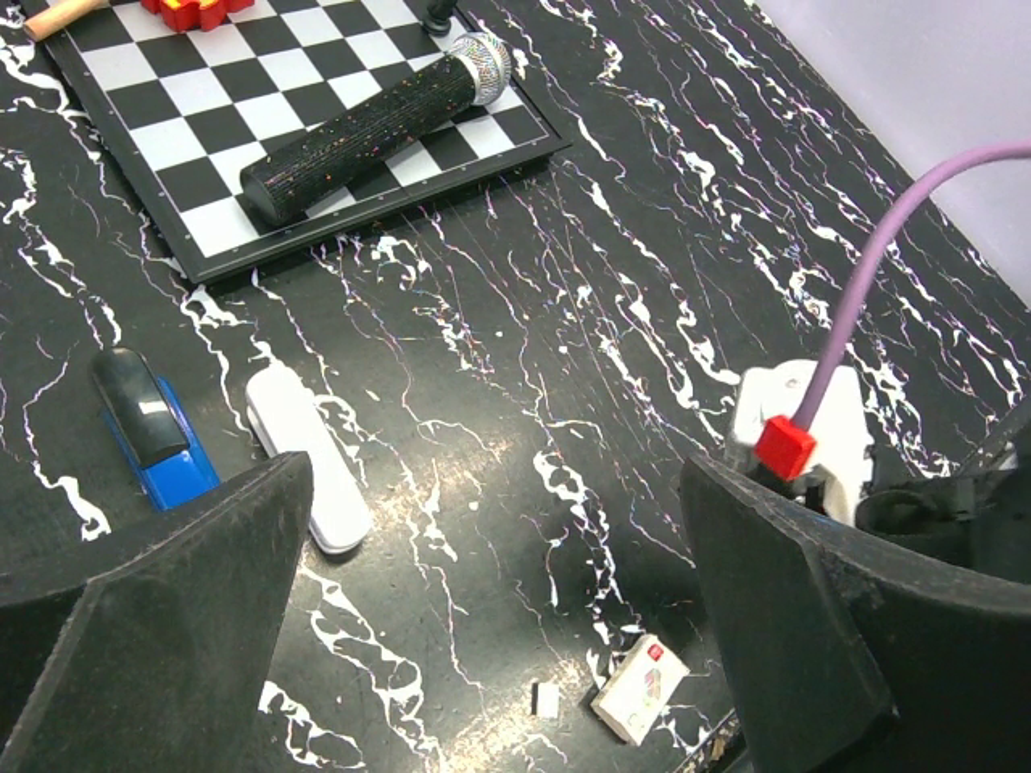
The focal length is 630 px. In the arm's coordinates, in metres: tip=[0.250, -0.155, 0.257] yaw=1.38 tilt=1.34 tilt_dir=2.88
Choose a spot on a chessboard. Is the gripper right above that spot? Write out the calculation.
Chessboard: pixel (190, 105)
Going straight down, the gripper lands at: (371, 600)
Gap right in the picture ≈ -0.156 m
Gap up in the picture ≈ 0.312 m
Picture right, in the arm's axes = (cos(yaw), sin(yaw)) = (cos(1.38), sin(1.38)) = (0.190, 0.982)
Picture up, in the arm's axes = (-sin(yaw), cos(yaw)) = (-0.982, 0.190)
Move = gap right * picture right + gap up * picture up = -0.156 * (0.190, 0.982) + 0.312 * (-0.982, 0.190) = (-0.336, -0.094) m
Goal = tip + move = (0.250, -0.155) + (-0.336, -0.094) = (-0.086, -0.249) m
Length of the move = sqrt((-0.336)^2 + (-0.094)^2) = 0.349 m
Lined up (within 0.02 m)? 0.349 >= 0.02, so no
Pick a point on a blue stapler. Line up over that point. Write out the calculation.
Blue stapler: pixel (155, 435)
Going straight down, the gripper lands at: (371, 600)
Gap right in the picture ≈ -0.119 m
Gap up in the picture ≈ 0.066 m
Picture right, in the arm's axes = (cos(yaw), sin(yaw)) = (cos(1.38), sin(1.38)) = (0.190, 0.982)
Picture up, in the arm's axes = (-sin(yaw), cos(yaw)) = (-0.982, 0.190)
Move = gap right * picture right + gap up * picture up = -0.119 * (0.190, 0.982) + 0.066 * (-0.982, 0.190) = (-0.087, -0.104) m
Goal = tip + move = (0.250, -0.155) + (-0.087, -0.104) = (0.163, -0.259) m
Length of the move = sqrt((-0.087)^2 + (-0.104)^2) = 0.136 m
Lined up to begin with (within 0.02 m)? 0.136 >= 0.02, so no
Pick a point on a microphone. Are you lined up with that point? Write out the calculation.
Microphone: pixel (324, 160)
Going straight down, the gripper lands at: (371, 600)
Gap right in the picture ≈ -0.062 m
Gap up in the picture ≈ 0.259 m
Picture right, in the arm's axes = (cos(yaw), sin(yaw)) = (cos(1.38), sin(1.38)) = (0.190, 0.982)
Picture up, in the arm's axes = (-sin(yaw), cos(yaw)) = (-0.982, 0.190)
Move = gap right * picture right + gap up * picture up = -0.062 * (0.190, 0.982) + 0.259 * (-0.982, 0.190) = (-0.266, -0.012) m
Goal = tip + move = (0.250, -0.155) + (-0.266, -0.012) = (-0.016, -0.167) m
Length of the move = sqrt((-0.266)^2 + (-0.012)^2) = 0.266 m
Lined up (within 0.02 m)? 0.266 >= 0.02, so no
